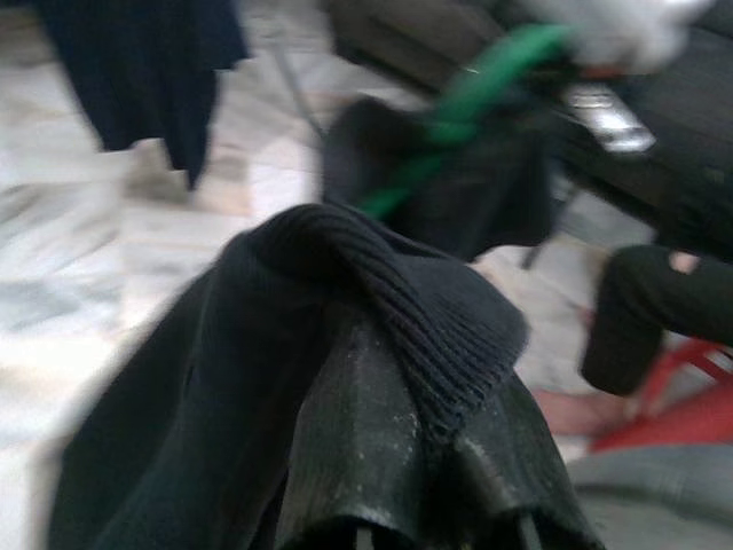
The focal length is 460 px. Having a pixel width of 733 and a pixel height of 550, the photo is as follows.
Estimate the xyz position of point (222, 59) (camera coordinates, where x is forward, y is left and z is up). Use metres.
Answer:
(0.864, 0.274, 0.415)

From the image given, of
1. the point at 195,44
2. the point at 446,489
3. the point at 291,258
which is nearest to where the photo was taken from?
the point at 446,489

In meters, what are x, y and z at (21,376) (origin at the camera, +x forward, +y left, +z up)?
(0.803, 0.606, -0.167)

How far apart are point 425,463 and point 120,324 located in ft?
3.167

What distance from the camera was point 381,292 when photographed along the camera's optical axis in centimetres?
6.7

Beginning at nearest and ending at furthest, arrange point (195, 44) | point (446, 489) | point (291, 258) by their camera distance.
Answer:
point (446, 489) → point (291, 258) → point (195, 44)

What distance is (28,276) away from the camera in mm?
913

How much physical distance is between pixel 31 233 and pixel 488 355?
46.34 inches

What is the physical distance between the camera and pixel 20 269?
91.8 centimetres

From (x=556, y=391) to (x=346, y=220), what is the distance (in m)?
0.991

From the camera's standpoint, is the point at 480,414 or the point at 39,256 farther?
the point at 39,256

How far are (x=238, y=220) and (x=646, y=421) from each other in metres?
0.956

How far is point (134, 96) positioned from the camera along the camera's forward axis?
90.8cm

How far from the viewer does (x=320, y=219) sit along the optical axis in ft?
0.265

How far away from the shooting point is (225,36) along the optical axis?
84.0 centimetres

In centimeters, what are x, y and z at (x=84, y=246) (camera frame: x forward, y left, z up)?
(97.7, 60.4, 7.0)

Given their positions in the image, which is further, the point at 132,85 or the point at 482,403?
the point at 132,85

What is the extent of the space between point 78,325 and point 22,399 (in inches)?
5.93

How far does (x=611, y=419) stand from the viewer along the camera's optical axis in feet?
2.985

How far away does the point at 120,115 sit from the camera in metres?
0.946

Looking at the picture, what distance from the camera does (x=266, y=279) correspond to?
9.4cm

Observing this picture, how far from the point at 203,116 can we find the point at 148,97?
0.341 ft

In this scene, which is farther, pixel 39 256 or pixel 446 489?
pixel 39 256
